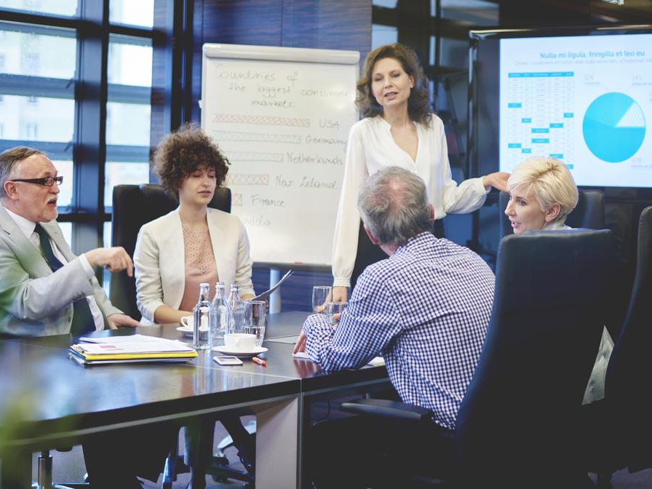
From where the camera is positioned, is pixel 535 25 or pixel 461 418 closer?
pixel 461 418

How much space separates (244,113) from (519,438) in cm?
300

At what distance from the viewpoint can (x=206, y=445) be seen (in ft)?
8.59

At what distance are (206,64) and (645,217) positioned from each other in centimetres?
279

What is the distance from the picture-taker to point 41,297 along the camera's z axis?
233 centimetres

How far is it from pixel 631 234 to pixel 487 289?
2.49 meters

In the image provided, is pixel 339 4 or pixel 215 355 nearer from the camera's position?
pixel 215 355

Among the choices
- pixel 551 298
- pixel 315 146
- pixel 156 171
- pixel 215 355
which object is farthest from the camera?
pixel 315 146

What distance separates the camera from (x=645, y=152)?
3868 mm

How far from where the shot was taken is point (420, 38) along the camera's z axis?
448 cm

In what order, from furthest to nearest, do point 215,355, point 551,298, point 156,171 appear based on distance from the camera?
point 156,171
point 215,355
point 551,298

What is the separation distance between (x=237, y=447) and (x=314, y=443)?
3.65ft

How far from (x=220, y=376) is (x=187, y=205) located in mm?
1378

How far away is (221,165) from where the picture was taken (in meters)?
3.20

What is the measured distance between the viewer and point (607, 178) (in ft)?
12.9

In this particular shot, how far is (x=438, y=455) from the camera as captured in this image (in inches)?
69.8

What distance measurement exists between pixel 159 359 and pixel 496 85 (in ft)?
8.76

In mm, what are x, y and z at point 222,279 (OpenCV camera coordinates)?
(-389, 130, 3021)

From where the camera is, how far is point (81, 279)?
2350 mm

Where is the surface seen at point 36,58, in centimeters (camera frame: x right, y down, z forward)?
(-177, -113, 490)

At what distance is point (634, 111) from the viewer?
386 cm

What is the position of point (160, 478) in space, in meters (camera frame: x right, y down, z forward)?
(-0.68, 0.96, 3.31)

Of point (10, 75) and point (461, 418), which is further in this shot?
point (10, 75)
